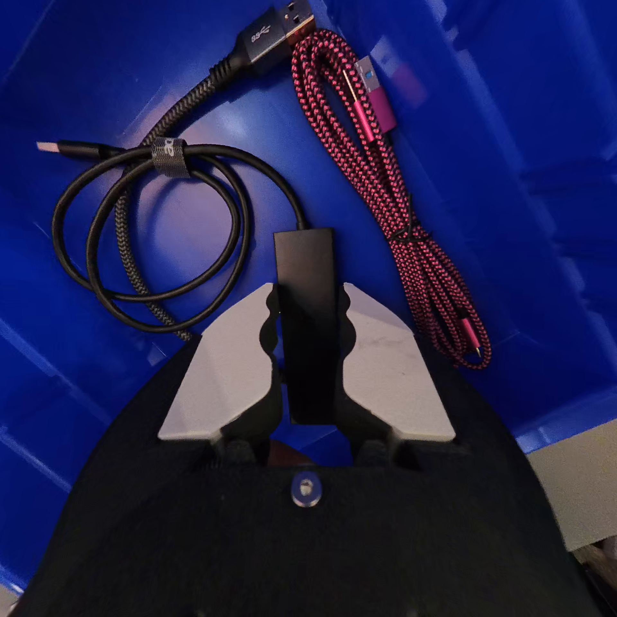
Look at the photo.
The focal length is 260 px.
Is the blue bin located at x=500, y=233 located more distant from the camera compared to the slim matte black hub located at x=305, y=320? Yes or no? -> no
